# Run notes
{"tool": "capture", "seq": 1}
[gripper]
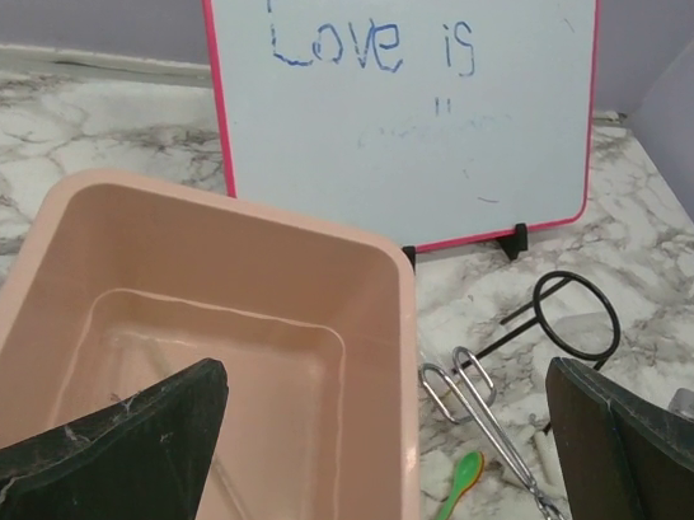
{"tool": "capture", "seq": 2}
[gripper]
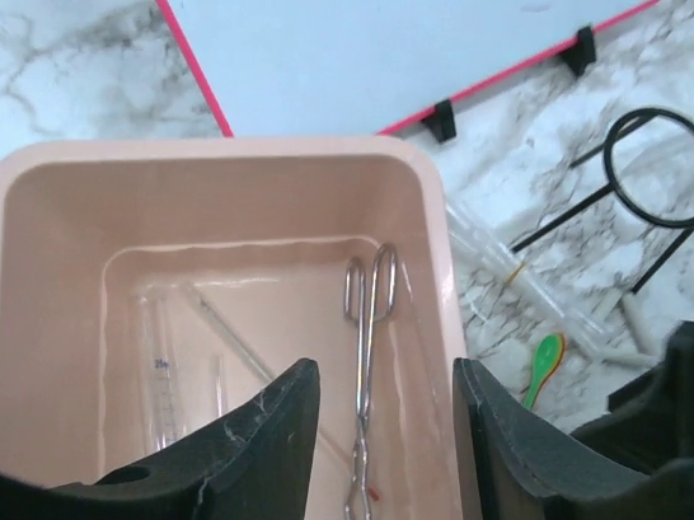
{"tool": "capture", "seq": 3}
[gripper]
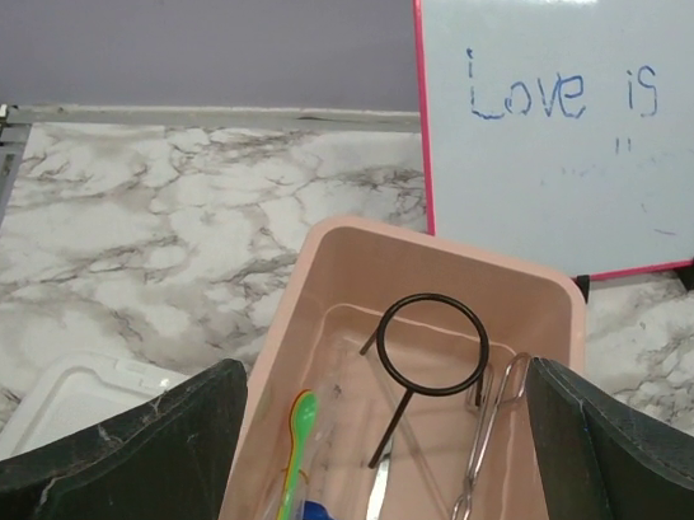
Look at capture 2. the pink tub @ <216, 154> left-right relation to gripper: Left
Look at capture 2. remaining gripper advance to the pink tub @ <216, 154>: 145 mm
